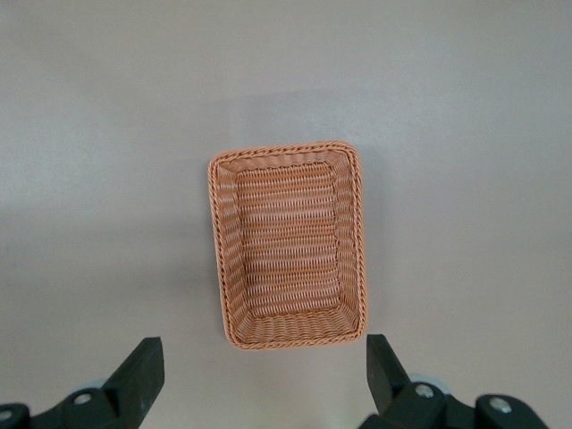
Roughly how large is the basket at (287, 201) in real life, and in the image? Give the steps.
Real size ≈ 33.3 cm
Opposite edges: (281, 147), (299, 346)
Apparent size = √((299 − 281)² + (346 − 147)²) = 200 px
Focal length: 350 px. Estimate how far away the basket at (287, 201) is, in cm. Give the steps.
Distance = focal length × real size ÷ apparent size = 350 × 33.3 ÷ 200 = 58.3 cm
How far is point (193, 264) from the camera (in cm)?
63.0
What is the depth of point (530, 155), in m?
0.593
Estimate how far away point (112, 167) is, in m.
0.609
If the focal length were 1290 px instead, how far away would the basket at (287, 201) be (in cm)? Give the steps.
Distance = focal length × real size ÷ apparent size = 1290 × 33.3 ÷ 200 = 214.8 cm
